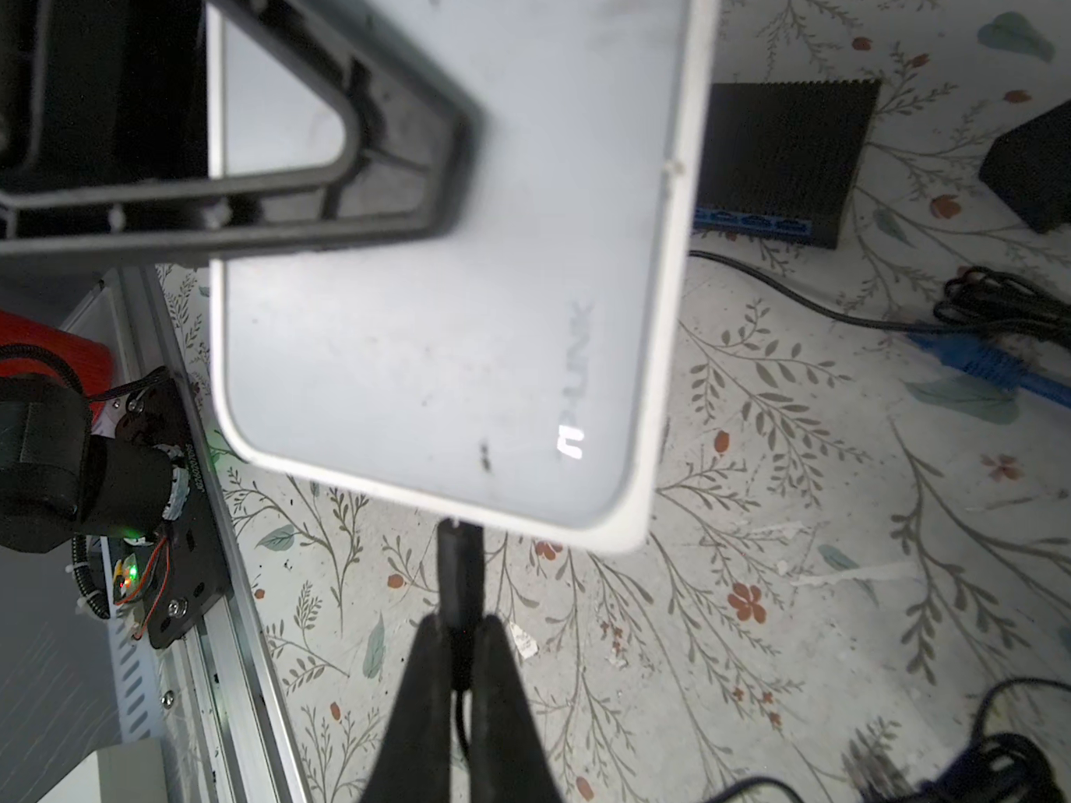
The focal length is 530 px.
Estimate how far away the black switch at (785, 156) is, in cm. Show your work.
Real size ≈ 7.1 cm
Edges: (773, 238), (796, 82)
Apparent size = √((796 - 773)² + (238 - 82)²) = 158 px
Distance = focal length · real size / apparent size = 530 · 7.1 / 158 = 23.8 cm
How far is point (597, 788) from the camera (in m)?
0.219
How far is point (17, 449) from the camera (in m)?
0.288
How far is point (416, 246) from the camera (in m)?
0.073
